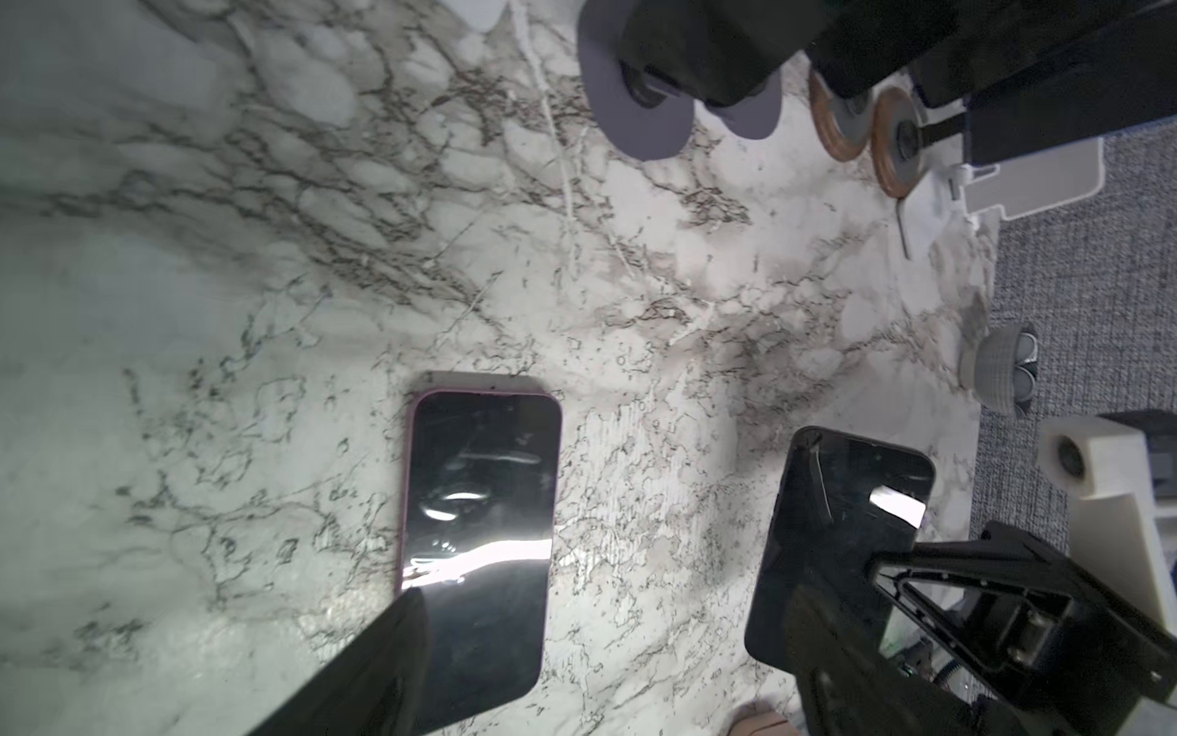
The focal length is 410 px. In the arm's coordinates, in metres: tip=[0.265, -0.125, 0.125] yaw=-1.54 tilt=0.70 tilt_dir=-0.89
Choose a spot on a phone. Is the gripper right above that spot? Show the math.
Phone: pixel (484, 438)
Spot straight below the gripper: (464, 487)
Offset right in the image ≈ 0.009 m
Offset up in the image ≈ 0.020 m
Image right, in the arm's axes = (cos(yaw), sin(yaw)) = (cos(-1.54), sin(-1.54)) = (0.031, -1.000)
Image up, in the arm's axes = (-sin(yaw), cos(yaw)) = (1.000, 0.031)
Move = offset right × image right + offset up × image up = 0.009 × (0.031, -1.000) + 0.020 × (1.000, 0.031) = (0.020, -0.008) m
Goal = tip + move = (0.265, -0.125) + (0.020, -0.008) = (0.285, -0.133) m
Distance to move = √(0.020² + (-0.008)²) = 0.022 m
Lined up (within 0.02 m)? 0.022 ≥ 0.02, so no
